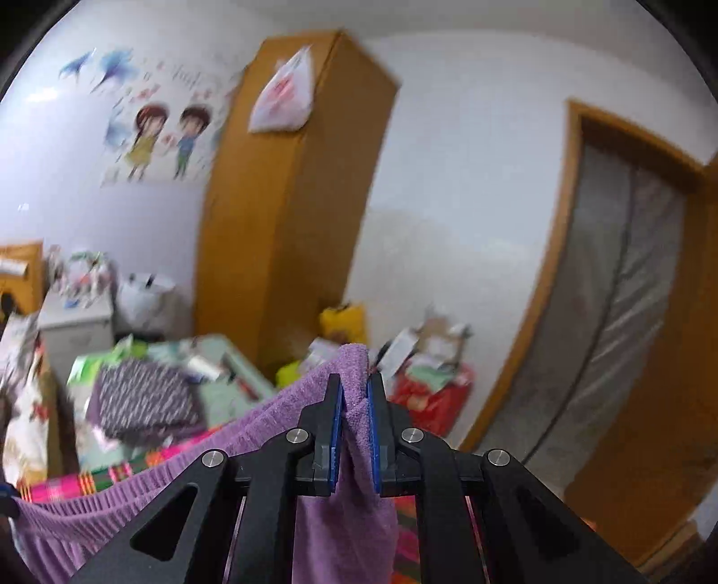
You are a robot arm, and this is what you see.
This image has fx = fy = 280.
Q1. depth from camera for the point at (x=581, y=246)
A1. 104.9 centimetres

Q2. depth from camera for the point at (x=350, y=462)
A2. 10.0 centimetres

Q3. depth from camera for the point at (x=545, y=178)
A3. 91.6 centimetres

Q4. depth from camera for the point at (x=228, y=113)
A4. 129.2 centimetres

